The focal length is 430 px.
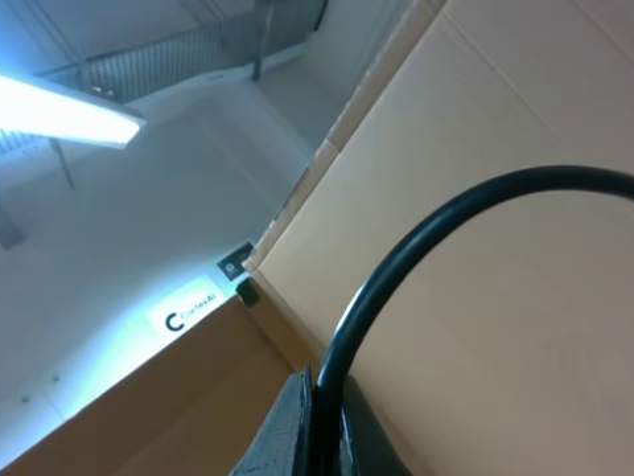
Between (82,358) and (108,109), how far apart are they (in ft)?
3.971

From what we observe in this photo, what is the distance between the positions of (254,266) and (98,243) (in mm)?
1499

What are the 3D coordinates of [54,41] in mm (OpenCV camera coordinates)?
(-1081, -810, 1769)

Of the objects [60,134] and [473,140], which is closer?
[473,140]

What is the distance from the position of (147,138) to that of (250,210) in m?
0.728

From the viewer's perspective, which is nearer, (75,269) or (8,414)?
(8,414)

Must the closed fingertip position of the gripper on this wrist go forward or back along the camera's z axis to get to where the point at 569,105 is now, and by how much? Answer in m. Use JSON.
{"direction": "forward", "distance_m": 0.331}

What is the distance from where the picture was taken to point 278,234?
3.028 ft

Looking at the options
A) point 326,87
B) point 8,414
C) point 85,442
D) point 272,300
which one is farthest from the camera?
point 326,87

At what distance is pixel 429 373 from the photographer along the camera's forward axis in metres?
0.805

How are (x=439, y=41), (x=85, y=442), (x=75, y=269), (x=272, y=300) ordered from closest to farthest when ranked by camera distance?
(x=439, y=41) < (x=85, y=442) < (x=272, y=300) < (x=75, y=269)

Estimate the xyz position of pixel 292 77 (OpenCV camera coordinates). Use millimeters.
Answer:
(-161, -1072, 2856)

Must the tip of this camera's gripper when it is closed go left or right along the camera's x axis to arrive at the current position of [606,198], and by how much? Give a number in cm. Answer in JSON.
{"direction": "right", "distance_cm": 30.6}

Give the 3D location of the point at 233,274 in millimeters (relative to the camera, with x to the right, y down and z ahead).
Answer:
(-445, 194, 2296)

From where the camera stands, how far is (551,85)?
1.409 ft

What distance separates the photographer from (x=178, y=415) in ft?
2.990

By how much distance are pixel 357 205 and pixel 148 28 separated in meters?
1.852

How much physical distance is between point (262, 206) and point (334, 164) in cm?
183.2

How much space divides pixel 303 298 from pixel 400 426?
1.216 feet

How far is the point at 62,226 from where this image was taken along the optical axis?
2.191m

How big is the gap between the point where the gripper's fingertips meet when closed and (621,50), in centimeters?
44.2

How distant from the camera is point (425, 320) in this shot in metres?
0.737

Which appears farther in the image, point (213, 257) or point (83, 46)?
point (213, 257)

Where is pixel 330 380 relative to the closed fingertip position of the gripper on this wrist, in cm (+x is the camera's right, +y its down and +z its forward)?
(0.1, -0.5, -0.7)

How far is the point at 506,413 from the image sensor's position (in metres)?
0.714

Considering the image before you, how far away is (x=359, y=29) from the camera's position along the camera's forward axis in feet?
7.917

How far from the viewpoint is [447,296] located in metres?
0.675
